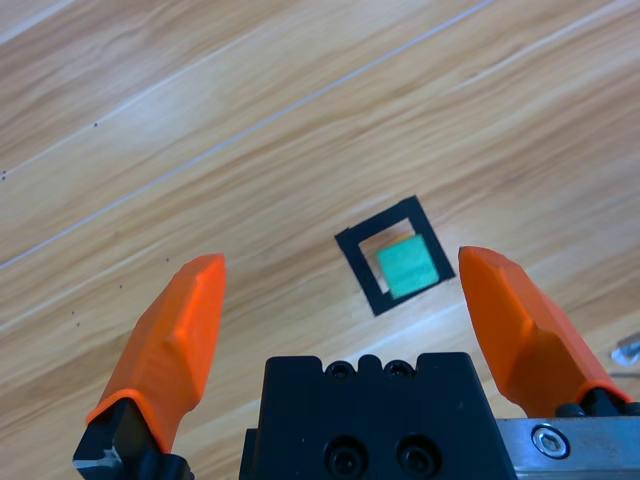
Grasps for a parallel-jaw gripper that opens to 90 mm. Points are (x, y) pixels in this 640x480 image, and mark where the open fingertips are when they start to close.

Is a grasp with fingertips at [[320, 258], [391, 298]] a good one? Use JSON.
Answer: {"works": false, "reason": "finger_hits_object"}

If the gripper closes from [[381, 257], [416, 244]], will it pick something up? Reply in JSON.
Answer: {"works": false, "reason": "too_narrow"}

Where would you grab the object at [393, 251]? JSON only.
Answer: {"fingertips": [[374, 279], [434, 251]]}

